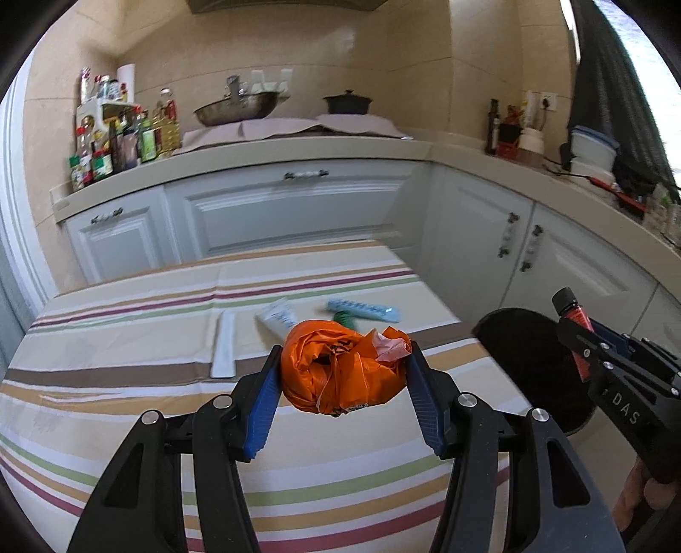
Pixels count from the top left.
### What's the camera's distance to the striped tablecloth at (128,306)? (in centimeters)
29.8 cm

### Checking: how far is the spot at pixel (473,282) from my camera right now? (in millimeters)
703 mm

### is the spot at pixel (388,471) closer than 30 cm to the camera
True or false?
true

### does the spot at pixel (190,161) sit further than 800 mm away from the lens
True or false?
false

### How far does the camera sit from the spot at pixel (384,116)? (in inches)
43.6 in

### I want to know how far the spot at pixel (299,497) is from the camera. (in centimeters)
13.7 cm

